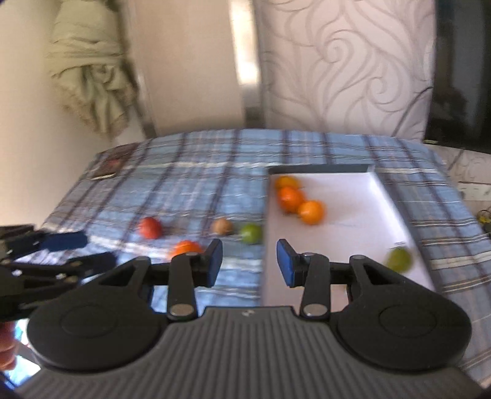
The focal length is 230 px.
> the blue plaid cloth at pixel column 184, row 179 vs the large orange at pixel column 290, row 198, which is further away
blue plaid cloth
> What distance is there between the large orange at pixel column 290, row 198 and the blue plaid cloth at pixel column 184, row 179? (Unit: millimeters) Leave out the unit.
214
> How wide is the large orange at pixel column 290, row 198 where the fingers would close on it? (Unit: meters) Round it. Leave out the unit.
0.04
